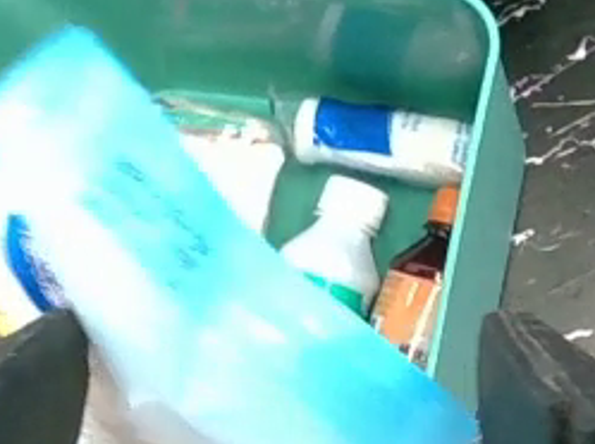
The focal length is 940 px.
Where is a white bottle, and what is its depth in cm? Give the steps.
Location: (376, 139)
Endpoints: (373, 173), (385, 108)
Span in the image = sqrt((385 - 373)^2 + (173 - 108)^2) = 66 px
Actual span: about 2.9 cm
Depth = focal length * actual span / span in the image = 940 * 2.9 / 66 = 41.3 cm
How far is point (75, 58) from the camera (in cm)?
12.3
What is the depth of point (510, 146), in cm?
36.6
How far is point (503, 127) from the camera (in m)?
0.346
